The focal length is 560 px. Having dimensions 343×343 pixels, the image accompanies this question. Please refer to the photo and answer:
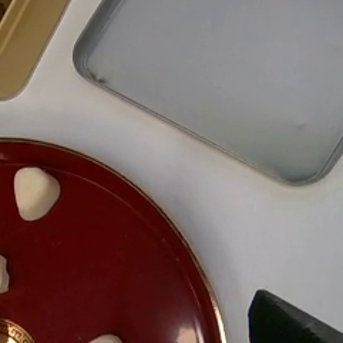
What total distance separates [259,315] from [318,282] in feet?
0.659

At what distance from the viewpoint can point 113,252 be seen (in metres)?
0.348

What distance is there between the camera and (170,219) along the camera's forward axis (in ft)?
1.069

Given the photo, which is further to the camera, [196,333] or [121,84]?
[121,84]

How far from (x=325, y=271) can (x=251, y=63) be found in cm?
13.9

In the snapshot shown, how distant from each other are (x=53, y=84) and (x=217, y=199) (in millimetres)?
141

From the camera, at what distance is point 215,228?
13.77 inches

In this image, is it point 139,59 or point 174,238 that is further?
point 139,59

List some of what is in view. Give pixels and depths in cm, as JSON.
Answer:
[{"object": "round dark-red plate", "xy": [101, 238], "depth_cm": 35.2}]

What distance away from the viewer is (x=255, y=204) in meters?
0.351

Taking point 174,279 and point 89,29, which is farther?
point 89,29

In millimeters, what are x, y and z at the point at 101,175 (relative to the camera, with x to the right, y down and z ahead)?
(-44, 3, 349)

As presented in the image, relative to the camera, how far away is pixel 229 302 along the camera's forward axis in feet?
1.100

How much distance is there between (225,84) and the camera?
1.234ft

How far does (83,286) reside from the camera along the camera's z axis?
13.56 inches

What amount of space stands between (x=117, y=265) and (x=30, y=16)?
17.1 centimetres

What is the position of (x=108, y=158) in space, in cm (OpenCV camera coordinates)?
(-4.2, -0.8, 37.1)

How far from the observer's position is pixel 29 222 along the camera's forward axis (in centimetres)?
36.1
